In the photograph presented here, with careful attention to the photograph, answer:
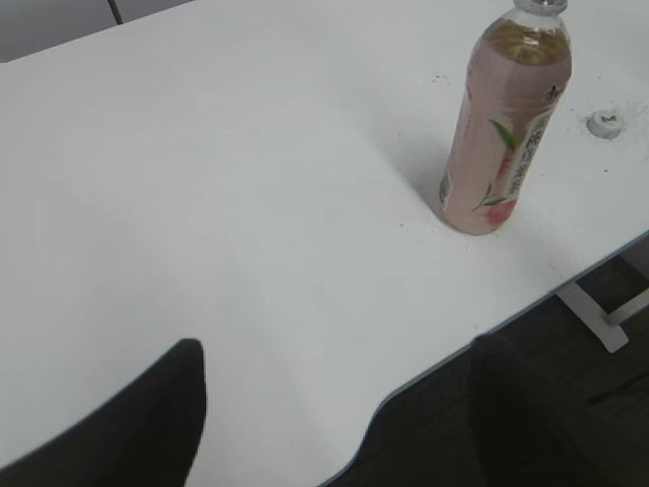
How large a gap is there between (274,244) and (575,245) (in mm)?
233

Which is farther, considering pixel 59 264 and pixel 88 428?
pixel 59 264

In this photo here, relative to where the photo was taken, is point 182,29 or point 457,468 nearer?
point 182,29

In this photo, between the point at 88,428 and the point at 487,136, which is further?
the point at 487,136

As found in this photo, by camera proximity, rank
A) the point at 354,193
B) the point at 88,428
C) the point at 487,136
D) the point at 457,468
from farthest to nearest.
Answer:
the point at 457,468, the point at 354,193, the point at 487,136, the point at 88,428

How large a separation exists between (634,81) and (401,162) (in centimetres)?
25.4

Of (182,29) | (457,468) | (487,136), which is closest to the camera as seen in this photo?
(487,136)

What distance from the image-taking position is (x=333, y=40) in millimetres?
557

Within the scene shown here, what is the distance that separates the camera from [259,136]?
1.550 feet

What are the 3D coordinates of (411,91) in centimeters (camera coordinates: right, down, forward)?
(8.7, -13.5, 49.9)

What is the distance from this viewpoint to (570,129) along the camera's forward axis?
1.504ft

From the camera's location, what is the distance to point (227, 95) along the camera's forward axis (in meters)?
0.510

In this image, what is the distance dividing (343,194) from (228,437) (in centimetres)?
20.9

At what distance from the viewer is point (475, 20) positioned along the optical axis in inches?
22.22

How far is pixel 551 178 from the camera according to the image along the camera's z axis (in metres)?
0.426

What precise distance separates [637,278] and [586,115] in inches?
32.98

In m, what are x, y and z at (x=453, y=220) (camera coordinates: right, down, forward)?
(0.102, -0.005, 0.392)

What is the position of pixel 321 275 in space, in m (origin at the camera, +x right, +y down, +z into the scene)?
(-0.002, 0.037, 0.379)

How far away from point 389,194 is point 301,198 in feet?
0.247

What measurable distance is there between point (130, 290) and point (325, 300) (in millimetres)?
148

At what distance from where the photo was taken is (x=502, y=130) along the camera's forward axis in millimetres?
310

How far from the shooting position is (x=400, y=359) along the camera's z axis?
0.337 meters

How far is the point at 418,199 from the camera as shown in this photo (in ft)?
1.374
